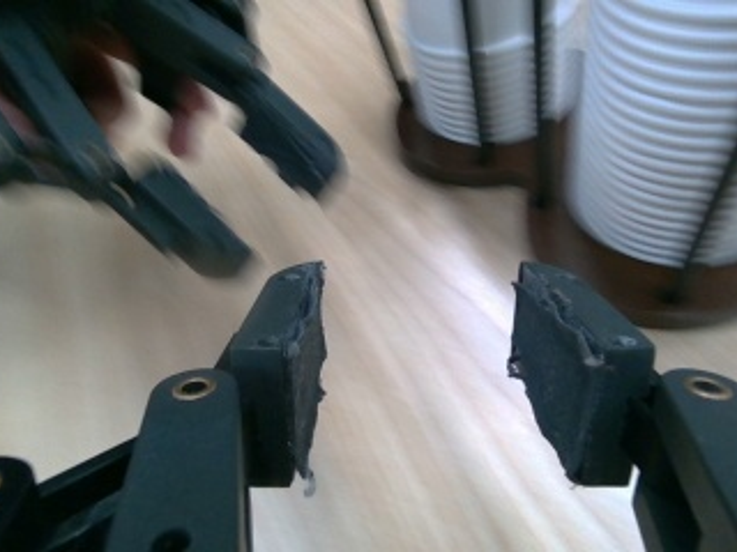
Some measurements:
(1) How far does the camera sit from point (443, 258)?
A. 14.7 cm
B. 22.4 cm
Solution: B. 22.4 cm
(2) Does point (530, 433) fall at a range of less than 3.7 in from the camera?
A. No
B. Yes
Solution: A. No
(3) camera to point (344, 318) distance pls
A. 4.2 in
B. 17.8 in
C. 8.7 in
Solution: C. 8.7 in
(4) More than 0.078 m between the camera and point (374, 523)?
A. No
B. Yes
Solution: B. Yes
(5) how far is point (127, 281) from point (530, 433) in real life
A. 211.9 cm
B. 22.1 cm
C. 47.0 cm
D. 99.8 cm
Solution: B. 22.1 cm
